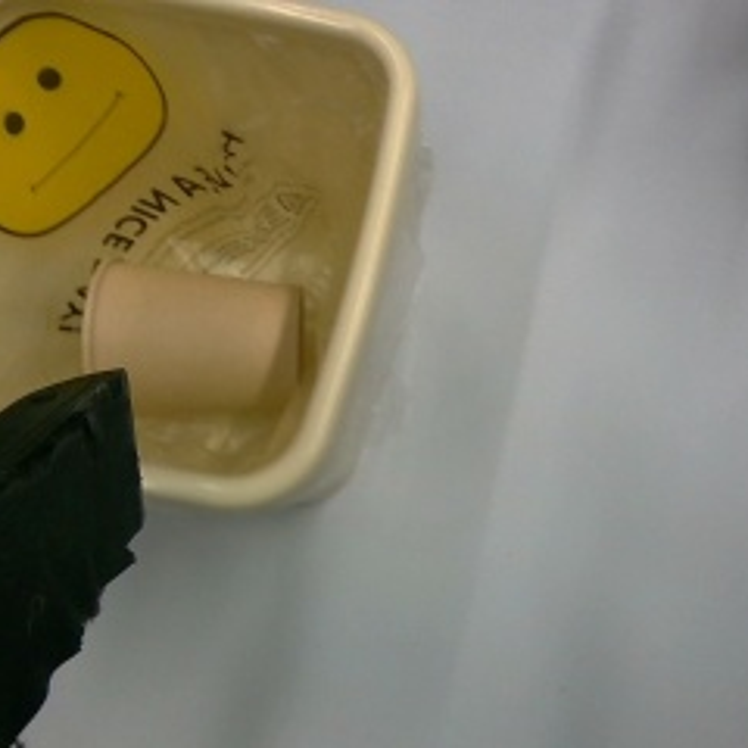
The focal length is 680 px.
> Tell me how far it is between the yellow neutral face sticker at (67, 101) and the brown paper cup at (191, 328).
About 3.8 inches.
> Need to know how long the brown paper cup is before moving on.
About 3.3 inches.
> How much is the width of the brown paper cup?
About 2.2 inches.
> What is the depth value of the brown paper cup?
About 10.5 inches.
